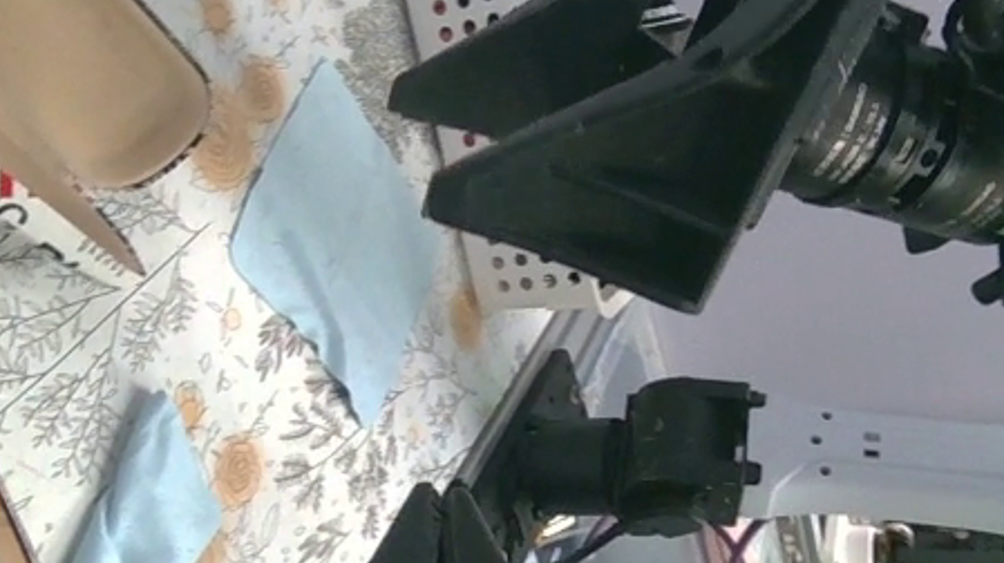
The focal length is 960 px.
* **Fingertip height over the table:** 8.1 inches.
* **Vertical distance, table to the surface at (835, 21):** 10.0 inches.
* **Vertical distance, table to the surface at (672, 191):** 8.2 inches.
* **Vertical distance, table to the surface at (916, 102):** 10.5 inches.
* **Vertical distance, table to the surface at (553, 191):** 7.2 inches.
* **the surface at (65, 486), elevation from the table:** 0.0 inches.
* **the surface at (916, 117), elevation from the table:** 10.5 inches.
